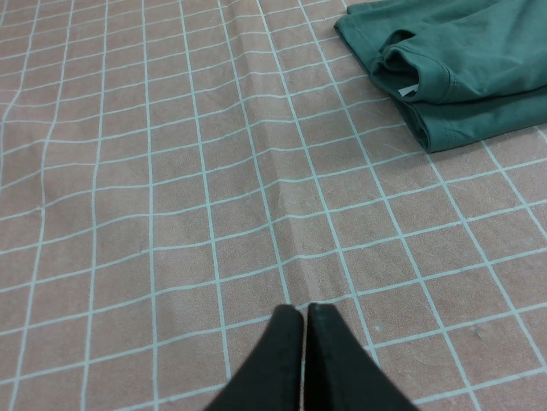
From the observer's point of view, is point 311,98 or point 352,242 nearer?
point 352,242

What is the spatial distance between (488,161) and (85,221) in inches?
13.12

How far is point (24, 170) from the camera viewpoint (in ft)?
1.599

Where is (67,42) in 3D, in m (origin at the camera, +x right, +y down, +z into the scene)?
(-0.251, -0.199, 0.645)

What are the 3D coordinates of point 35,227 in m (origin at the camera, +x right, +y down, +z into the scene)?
(-0.201, 0.019, 0.446)

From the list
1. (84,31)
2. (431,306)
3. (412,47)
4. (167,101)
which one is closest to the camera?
(431,306)

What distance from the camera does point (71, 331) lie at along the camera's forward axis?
0.371 m

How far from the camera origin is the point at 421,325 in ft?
1.073

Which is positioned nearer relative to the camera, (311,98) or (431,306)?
(431,306)

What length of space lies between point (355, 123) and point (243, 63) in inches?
6.20

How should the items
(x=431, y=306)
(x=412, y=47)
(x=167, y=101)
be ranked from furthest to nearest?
(x=167, y=101)
(x=412, y=47)
(x=431, y=306)

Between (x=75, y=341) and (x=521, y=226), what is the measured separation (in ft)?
1.068

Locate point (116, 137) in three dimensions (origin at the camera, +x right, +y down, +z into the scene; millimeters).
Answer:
(-152, -65, 508)

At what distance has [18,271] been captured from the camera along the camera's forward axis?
1.363ft

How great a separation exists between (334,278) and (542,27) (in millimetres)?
311

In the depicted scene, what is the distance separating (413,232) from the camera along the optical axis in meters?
0.375

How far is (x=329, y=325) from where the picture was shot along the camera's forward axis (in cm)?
10.3

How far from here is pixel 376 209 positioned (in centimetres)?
39.5

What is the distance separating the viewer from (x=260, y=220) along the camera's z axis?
0.408 meters

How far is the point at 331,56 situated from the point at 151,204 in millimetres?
246

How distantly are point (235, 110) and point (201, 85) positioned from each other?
64mm

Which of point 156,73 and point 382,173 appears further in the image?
point 156,73

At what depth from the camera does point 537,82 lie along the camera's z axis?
419 millimetres
